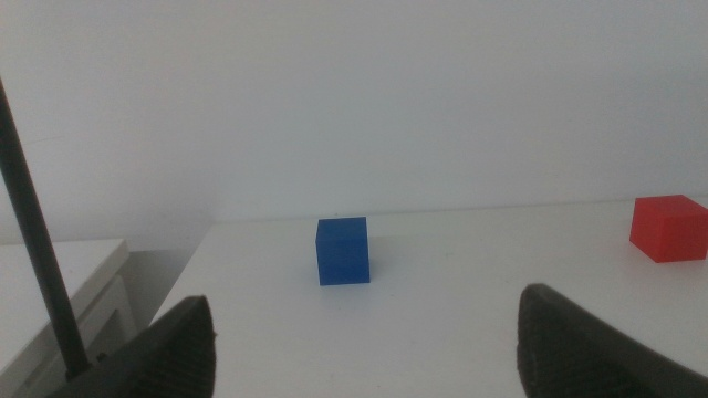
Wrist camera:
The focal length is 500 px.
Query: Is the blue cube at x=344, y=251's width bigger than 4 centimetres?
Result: Yes
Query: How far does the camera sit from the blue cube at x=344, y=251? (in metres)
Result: 0.494 metres
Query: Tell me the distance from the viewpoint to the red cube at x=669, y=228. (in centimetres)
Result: 48.2 centimetres
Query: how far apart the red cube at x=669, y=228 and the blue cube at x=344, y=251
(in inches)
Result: 12.3 inches
